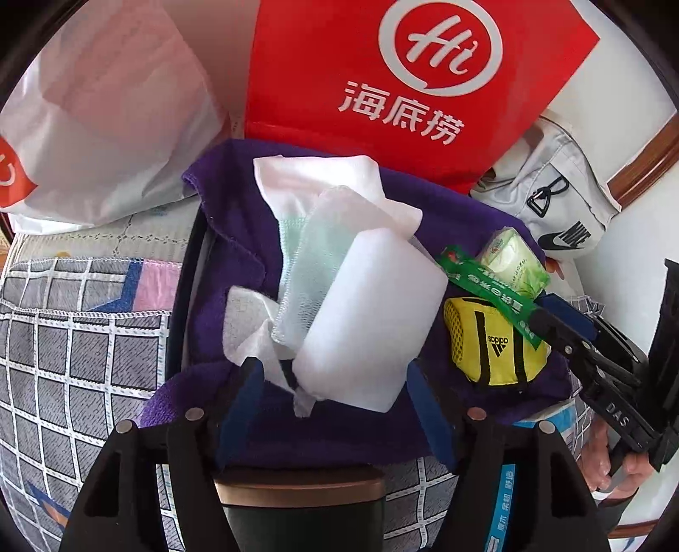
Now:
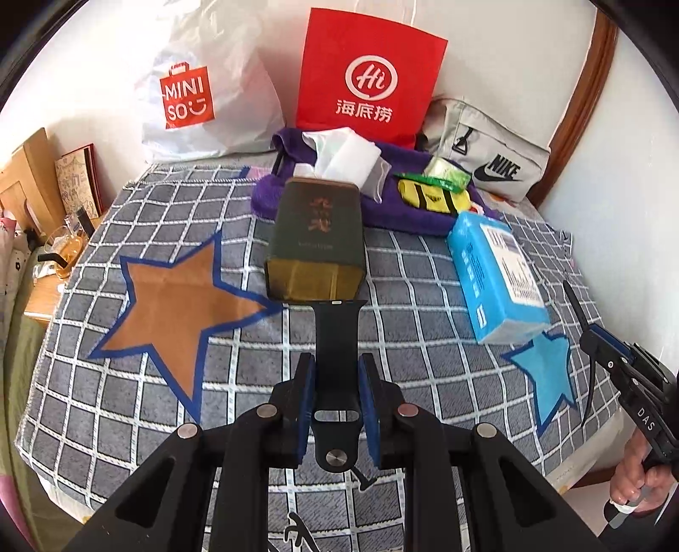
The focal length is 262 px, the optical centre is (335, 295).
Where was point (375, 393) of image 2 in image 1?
on the gripper
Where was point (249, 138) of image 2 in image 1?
[131, 192]
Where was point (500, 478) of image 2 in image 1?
on the gripper
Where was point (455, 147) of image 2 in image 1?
[531, 201]
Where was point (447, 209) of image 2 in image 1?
[514, 377]
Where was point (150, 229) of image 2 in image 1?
[34, 435]
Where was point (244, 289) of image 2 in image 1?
out of view
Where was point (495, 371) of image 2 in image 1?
out of view
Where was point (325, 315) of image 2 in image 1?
out of view
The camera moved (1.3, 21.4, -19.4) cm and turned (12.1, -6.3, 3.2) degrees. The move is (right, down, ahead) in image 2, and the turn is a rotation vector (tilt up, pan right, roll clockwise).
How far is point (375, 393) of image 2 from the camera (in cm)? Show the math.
Same point in image 1: it moves with the camera, so can't triangulate
Estimated depth: about 8.5 cm
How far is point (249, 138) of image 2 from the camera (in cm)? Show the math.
Same point in image 1: (131, 192)
Lens distortion: too large to triangulate
Estimated depth: about 34.0 cm
